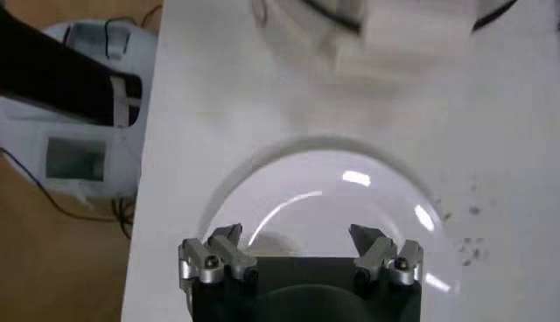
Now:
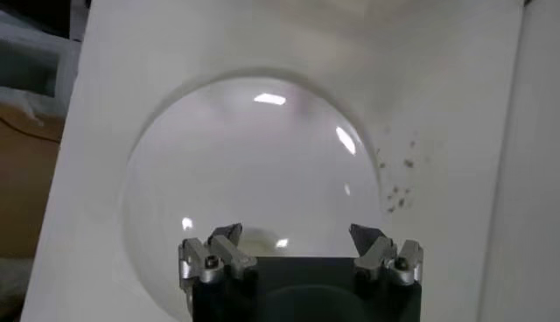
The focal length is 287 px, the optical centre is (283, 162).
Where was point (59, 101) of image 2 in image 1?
[109, 184]
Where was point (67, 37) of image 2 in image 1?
[112, 124]
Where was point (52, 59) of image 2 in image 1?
[99, 146]
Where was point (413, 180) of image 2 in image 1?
[483, 227]
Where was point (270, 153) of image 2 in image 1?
[331, 222]
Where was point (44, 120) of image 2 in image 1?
[94, 202]
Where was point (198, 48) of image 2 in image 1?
[246, 131]
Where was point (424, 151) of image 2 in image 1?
[488, 195]
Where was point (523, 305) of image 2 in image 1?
out of view
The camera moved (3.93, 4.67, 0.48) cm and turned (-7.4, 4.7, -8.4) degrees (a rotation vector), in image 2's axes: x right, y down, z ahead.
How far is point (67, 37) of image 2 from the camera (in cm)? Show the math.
Same point in image 1: (112, 124)
Lens distortion: small
Without the rotation = (112, 124) rotated by (7.4, -4.7, 8.4) degrees = (83, 53)
Parallax in x = 83 - 67 = 16 px
Pixels from centre = 83 - 283 = -200 px
Depth = (focal length * move right - pixels from centre * move ahead) / parallax = (287 * 3.93 - (-200) * 0.48) / 16 = (1127.91 - (-96)) / 16 = 1223.91 / 16 = 76.5 cm
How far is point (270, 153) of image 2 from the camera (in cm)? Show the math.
Same point in image 1: (331, 222)
Lens distortion: small
Without the rotation = (331, 222) rotated by (7.4, -4.7, 8.4) degrees = (300, 188)
Parallax in y = 188 - 153 = 35 px
Pixels from centre = 188 - 162 = 26 px
Depth = (focal length * move down - pixels from centre * move ahead) / parallax = (287 * 4.67 - 26 * 0.48) / 35 = (1340.29 - 12.48) / 35 = 1327.81 / 35 = 37.9 cm
